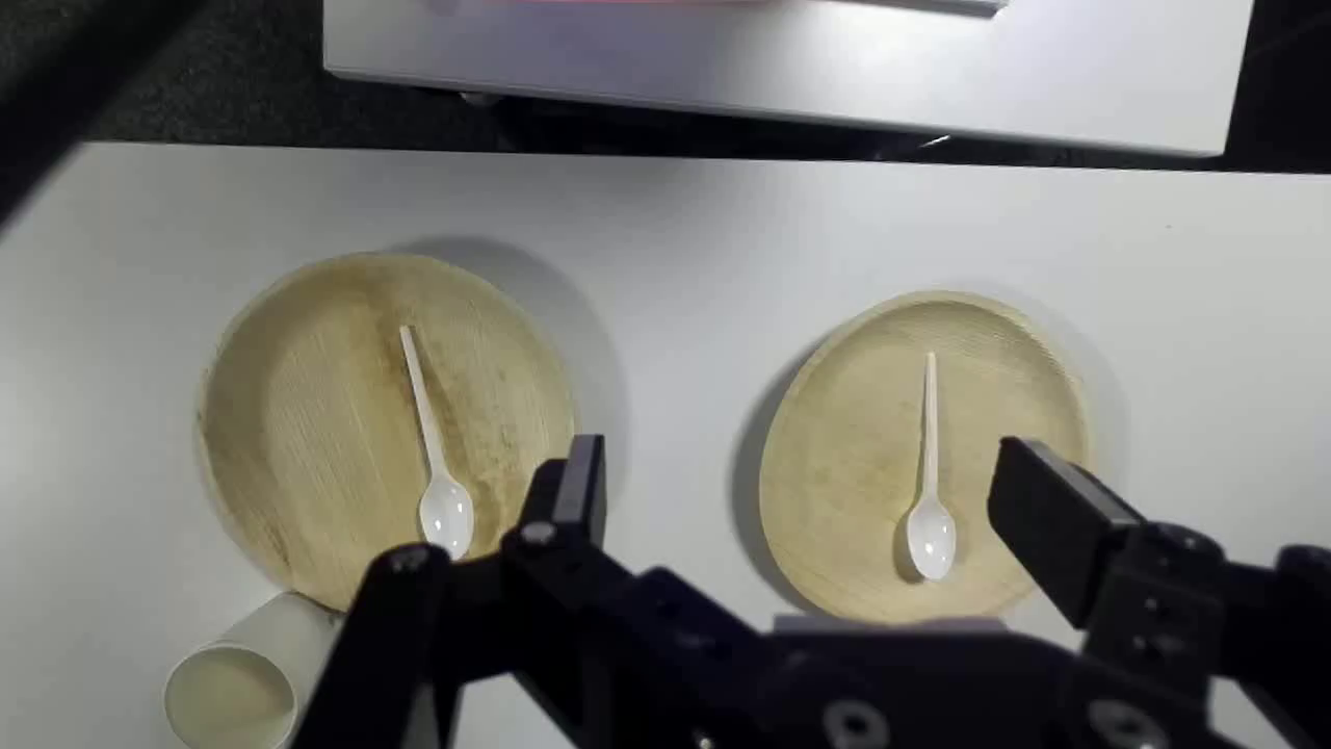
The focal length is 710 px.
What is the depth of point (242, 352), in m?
0.470
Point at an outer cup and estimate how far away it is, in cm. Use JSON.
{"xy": [242, 682], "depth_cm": 47.3}
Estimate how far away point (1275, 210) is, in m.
0.514
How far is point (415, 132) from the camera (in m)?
1.195
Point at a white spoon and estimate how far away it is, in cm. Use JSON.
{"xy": [931, 528], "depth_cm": 52.3}
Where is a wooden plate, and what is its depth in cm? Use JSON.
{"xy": [312, 454], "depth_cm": 50.1}
